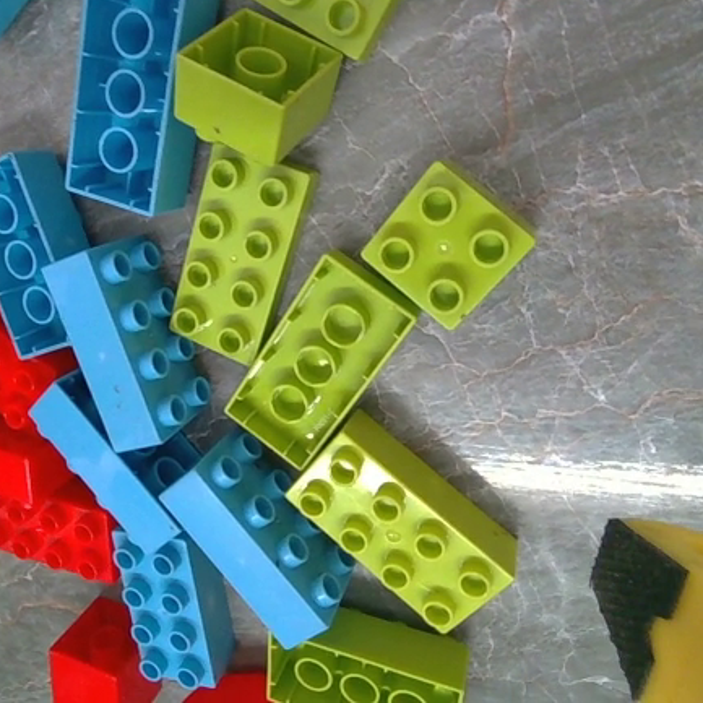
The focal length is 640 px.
Operator: If the blue lego located at (x=132, y=151) and the green lego located at (x=254, y=203) exchange spots in this image, where does the blue lego located at (x=132, y=151) sit relative to the green lego located at (x=254, y=203), left or right? Answer in JSON.
Robot: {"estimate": "right"}
Operator: Ranking the objects by how close they appear to the image's bottom edge, closest first, does the red lego located at (x=64, y=531) rank above the green lego located at (x=254, y=203)? Answer in JSON.
Robot: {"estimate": "yes"}
Operator: If a person looks straight into the lens, is the blue lego located at (x=132, y=151) on their left side relative to the green lego located at (x=254, y=203)? Answer in JSON.
Robot: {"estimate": "no"}
